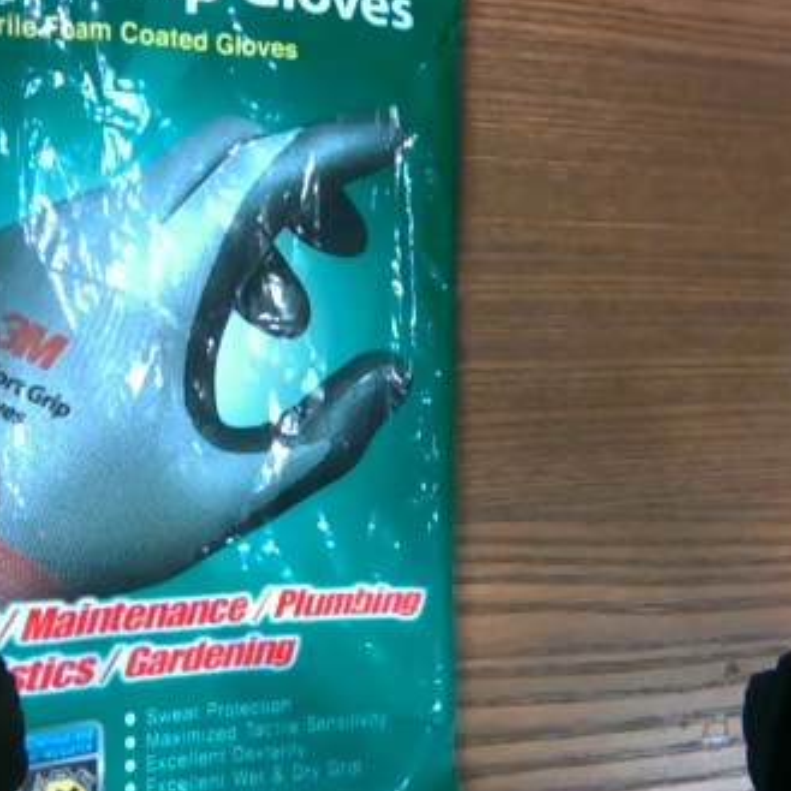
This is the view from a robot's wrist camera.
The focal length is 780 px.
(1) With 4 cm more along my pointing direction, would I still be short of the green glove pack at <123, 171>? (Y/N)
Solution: Y
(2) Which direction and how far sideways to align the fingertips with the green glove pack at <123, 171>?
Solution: Roughly 2 in to the left for the green glove pack at <123, 171>.
